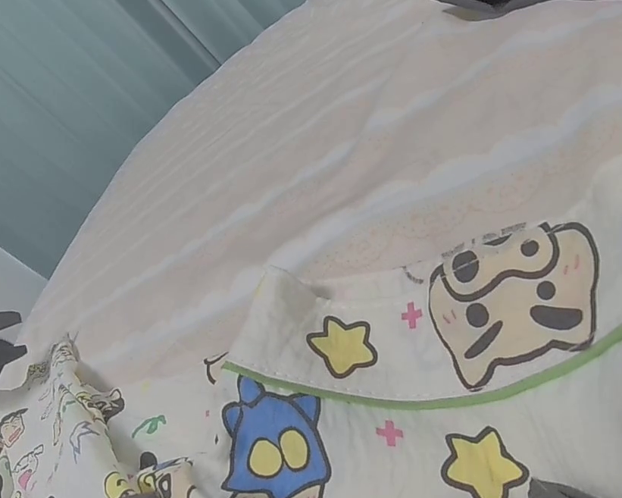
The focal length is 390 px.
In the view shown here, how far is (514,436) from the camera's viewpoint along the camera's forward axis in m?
0.07

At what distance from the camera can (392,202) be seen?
159 mm

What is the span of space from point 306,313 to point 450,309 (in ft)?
0.16

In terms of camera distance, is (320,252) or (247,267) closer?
(320,252)

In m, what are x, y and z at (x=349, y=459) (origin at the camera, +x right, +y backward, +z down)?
(0.009, -0.089, 0.052)

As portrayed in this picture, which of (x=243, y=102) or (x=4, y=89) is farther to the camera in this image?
(x=4, y=89)

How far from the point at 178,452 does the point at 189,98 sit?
115.9 cm

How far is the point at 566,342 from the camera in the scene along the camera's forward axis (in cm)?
7.6

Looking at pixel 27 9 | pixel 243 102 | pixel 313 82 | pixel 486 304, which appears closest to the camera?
pixel 486 304

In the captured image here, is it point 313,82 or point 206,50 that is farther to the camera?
point 206,50

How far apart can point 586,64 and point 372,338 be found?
14.8 cm

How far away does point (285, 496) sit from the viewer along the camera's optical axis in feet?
0.29

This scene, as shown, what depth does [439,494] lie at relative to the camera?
73 mm

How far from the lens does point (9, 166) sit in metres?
1.61

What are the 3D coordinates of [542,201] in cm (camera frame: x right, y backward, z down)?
(7.2, -11.3, -1.7)

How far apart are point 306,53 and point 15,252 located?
2.25 m

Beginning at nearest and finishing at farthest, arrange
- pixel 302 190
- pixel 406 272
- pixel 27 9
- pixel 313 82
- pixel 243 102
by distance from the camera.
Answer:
1. pixel 406 272
2. pixel 302 190
3. pixel 313 82
4. pixel 243 102
5. pixel 27 9

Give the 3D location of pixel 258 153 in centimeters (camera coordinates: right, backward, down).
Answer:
(-4.4, -32.8, -8.0)

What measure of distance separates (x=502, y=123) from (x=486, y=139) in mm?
11

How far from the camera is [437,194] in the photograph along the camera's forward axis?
0.15 meters

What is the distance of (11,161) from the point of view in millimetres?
1597

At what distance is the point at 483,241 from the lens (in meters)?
0.12

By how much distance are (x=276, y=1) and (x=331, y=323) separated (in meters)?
1.40
